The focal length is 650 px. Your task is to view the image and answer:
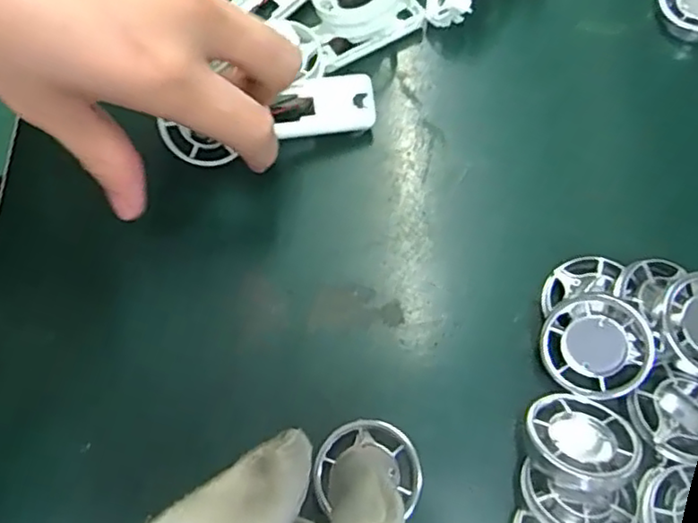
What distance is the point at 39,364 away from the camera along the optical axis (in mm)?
269

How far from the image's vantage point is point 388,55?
1.069 feet

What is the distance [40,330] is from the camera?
0.273 metres

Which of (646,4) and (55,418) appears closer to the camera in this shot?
(55,418)

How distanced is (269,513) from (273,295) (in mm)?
142

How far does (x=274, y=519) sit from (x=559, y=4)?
0.921 feet

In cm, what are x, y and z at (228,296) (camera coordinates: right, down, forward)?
(-5.3, 1.6, 28.8)

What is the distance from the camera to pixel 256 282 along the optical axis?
0.290 meters

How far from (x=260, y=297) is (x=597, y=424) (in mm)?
146

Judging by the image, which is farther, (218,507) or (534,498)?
(534,498)

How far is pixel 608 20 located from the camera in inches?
12.59

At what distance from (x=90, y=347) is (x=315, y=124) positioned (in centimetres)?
13.6

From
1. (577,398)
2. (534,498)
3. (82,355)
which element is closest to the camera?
(534,498)

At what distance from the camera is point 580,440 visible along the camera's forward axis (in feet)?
0.790

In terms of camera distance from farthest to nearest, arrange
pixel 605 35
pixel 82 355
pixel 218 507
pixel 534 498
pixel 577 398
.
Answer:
pixel 605 35 > pixel 82 355 > pixel 577 398 > pixel 534 498 > pixel 218 507

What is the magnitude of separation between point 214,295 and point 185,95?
10.2 cm

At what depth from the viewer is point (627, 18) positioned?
0.321 metres

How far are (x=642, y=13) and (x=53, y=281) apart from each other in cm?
30.2

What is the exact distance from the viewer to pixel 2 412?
261 mm

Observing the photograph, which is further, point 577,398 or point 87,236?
point 87,236

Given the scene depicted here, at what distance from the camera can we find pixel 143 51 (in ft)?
0.657

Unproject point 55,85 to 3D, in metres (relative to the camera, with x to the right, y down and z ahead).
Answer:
(-0.093, -0.056, 0.206)

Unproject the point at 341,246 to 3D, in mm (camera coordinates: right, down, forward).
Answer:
(-3, -7, 293)
